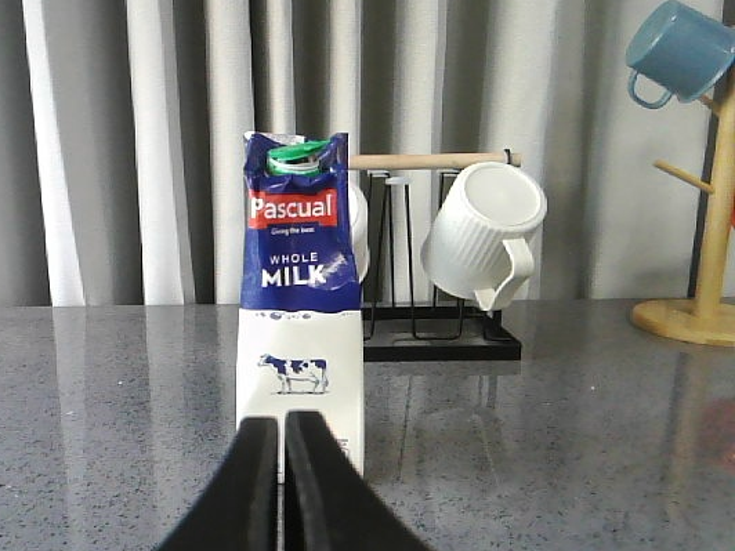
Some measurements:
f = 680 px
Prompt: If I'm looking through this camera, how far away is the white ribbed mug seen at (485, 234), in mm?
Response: Somewhere near 535 millimetres.

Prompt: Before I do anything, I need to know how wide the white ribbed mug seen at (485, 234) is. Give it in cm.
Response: 8.3 centimetres wide.

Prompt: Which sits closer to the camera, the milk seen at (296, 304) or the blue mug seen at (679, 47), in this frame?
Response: The milk, it seems.

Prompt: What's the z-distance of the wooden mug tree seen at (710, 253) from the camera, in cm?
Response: About 66.0 centimetres.

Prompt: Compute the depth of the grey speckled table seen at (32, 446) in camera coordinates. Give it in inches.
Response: Somewhere near 17.8 inches.

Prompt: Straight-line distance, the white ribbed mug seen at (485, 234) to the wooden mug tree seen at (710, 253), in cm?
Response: Somewhere around 28.1 centimetres.

